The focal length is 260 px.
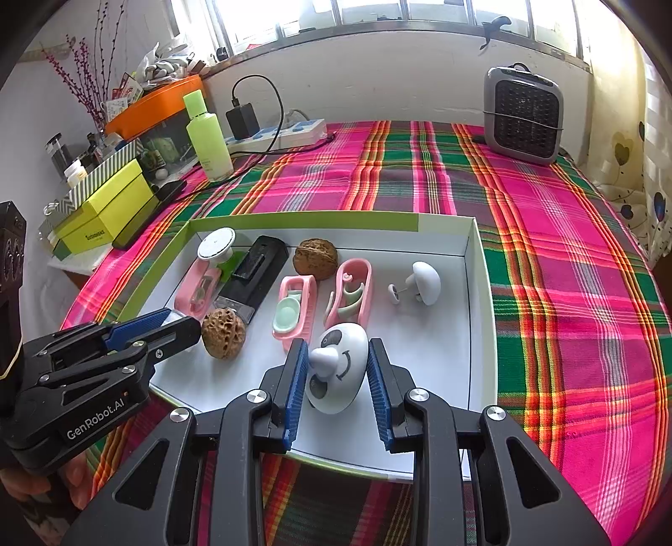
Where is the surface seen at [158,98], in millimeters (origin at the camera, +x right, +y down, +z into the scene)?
(-373, -393, 349)

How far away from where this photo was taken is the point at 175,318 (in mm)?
152

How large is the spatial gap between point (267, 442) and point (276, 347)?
9.0cm

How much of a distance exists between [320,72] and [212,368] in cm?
58.9

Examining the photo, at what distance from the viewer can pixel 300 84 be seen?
0.460m

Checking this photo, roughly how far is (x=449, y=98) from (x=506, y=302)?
1.612ft

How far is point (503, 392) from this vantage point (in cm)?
10.8

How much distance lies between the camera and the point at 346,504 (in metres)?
0.090

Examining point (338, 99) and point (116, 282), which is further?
point (338, 99)

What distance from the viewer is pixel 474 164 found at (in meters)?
0.263

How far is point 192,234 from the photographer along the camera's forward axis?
0.722 feet

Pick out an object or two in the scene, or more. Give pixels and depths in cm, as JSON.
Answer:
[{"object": "grey heater", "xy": [523, 114], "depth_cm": 21.2}]

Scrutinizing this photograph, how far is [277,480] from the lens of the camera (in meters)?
0.102

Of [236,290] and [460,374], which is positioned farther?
[236,290]

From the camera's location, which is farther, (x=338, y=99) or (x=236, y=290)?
(x=338, y=99)

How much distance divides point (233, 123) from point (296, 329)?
1.469ft

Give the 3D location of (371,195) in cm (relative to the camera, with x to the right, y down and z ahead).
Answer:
(3.7, -8.5, 24.4)

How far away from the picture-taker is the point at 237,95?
1.629 ft
